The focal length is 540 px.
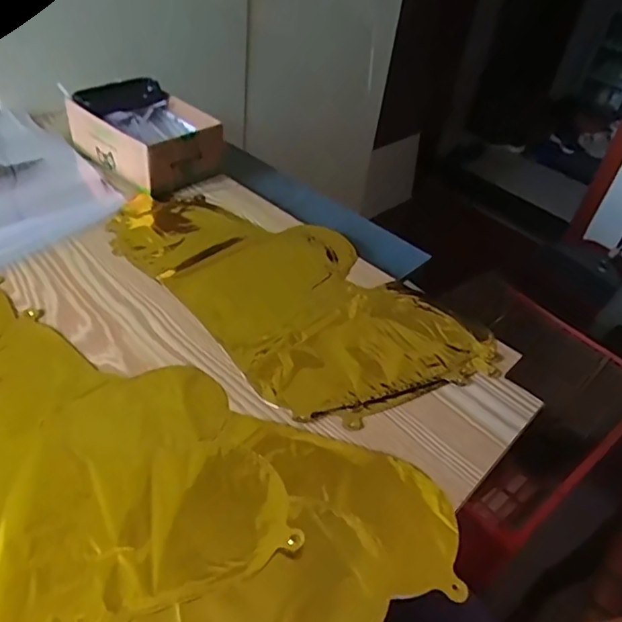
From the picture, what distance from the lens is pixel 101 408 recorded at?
0.443 metres

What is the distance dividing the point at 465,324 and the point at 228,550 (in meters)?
0.336

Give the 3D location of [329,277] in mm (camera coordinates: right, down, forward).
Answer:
(21, -38, 610)

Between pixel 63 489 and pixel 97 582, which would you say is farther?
pixel 63 489

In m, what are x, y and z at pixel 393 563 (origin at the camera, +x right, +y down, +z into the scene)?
(0.057, 0.173, 0.369)

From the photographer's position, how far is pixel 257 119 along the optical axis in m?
1.174

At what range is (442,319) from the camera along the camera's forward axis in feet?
1.844

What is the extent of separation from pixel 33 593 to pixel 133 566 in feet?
0.194

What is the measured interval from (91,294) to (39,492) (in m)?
0.222

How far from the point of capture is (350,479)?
0.414m

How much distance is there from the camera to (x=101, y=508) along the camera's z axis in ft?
1.243

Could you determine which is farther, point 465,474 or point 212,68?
point 212,68

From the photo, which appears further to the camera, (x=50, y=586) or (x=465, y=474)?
(x=465, y=474)

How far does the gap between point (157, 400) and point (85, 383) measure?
0.215ft

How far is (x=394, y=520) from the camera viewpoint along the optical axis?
0.395 metres

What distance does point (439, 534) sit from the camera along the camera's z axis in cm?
38.8

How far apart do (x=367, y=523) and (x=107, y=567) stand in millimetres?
179

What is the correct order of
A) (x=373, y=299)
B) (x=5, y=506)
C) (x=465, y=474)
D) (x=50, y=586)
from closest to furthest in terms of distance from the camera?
1. (x=50, y=586)
2. (x=5, y=506)
3. (x=465, y=474)
4. (x=373, y=299)

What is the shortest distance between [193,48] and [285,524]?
103.8cm

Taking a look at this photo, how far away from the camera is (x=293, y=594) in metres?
0.348

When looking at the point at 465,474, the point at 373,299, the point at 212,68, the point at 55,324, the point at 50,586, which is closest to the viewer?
the point at 50,586

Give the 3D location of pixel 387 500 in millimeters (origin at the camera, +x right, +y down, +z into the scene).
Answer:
(58, 143, 406)

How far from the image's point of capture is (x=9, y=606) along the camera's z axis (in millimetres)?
327
